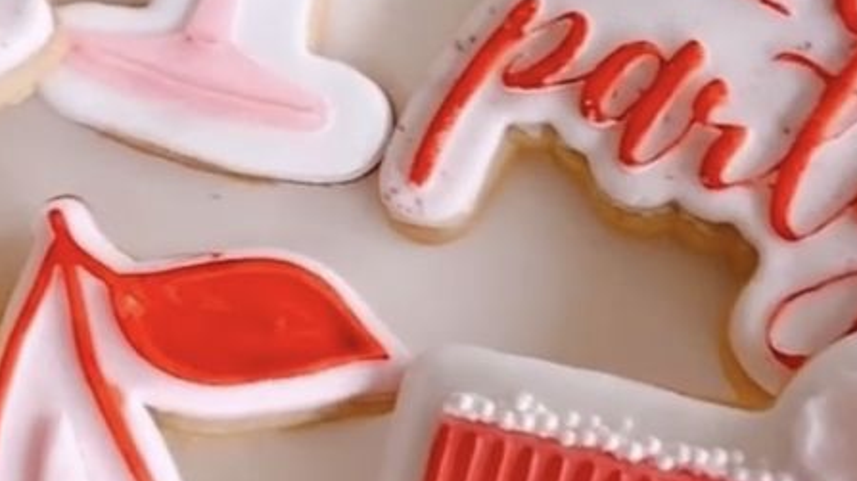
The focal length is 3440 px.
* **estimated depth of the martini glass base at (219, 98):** 43.8 centimetres
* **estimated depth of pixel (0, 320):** 42.5 centimetres
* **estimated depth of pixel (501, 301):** 43.4 centimetres
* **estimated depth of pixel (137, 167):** 44.2 centimetres
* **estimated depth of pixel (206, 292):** 42.2 centimetres
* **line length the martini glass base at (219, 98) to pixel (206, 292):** 2.9 centimetres
